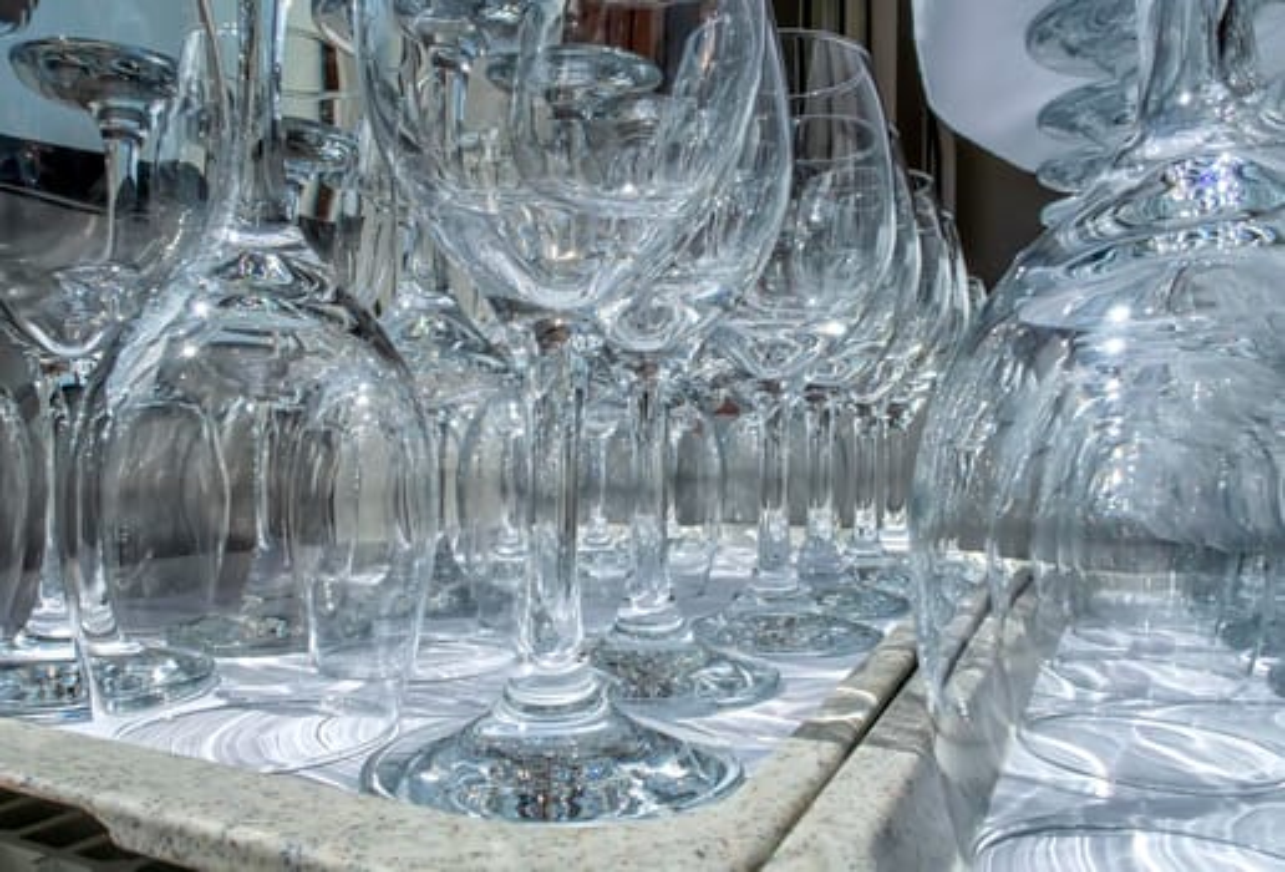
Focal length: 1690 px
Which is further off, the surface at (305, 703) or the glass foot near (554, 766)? It would be the surface at (305, 703).
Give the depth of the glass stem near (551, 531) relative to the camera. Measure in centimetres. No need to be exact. Roughly 32 cm from the viewpoint.
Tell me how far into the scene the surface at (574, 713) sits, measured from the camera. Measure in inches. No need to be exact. Somewhere near 13 in.
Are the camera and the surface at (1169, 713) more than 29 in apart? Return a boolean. False
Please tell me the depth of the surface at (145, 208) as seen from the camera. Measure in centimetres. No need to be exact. 34 cm from the camera.
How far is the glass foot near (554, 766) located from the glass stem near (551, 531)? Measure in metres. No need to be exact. ~0.05 m
